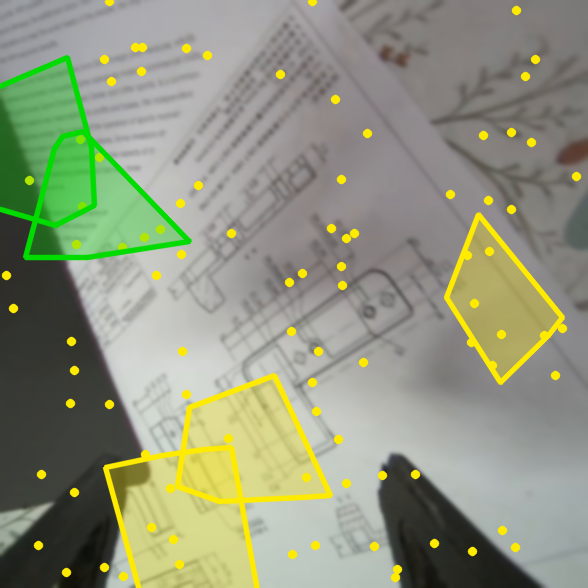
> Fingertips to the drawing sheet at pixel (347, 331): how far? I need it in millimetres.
Around 57 millimeters to the drawing sheet at pixel (347, 331).
